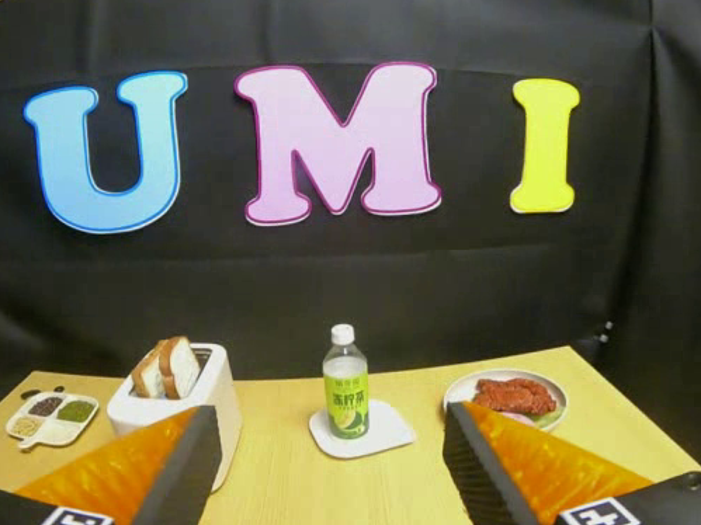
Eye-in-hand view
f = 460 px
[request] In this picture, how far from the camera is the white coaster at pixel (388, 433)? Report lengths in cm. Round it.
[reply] 65
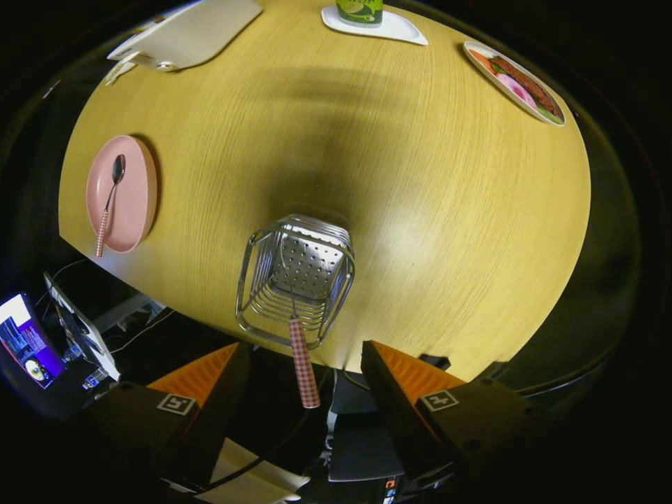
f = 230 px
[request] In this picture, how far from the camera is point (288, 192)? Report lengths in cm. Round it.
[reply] 23
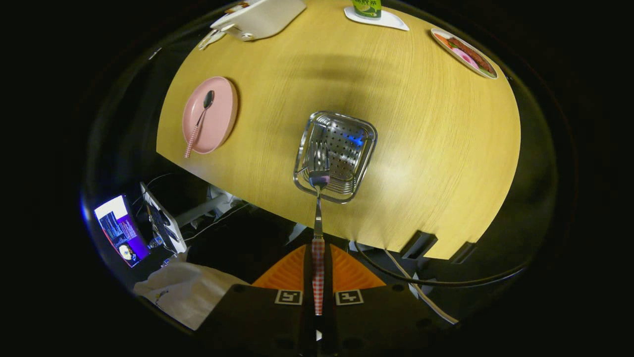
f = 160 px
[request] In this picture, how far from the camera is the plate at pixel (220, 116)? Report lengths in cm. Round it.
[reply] 28
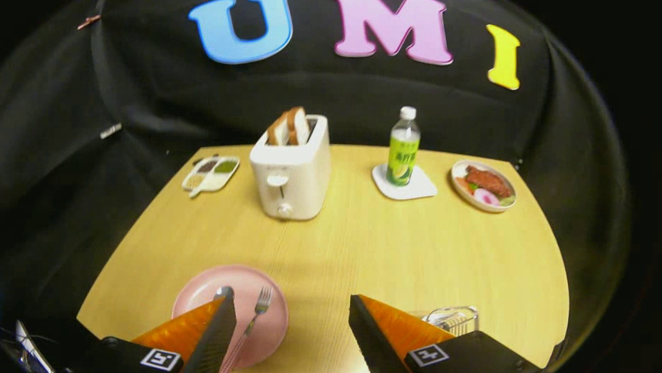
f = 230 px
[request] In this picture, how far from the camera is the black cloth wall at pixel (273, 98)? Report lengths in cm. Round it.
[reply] 67
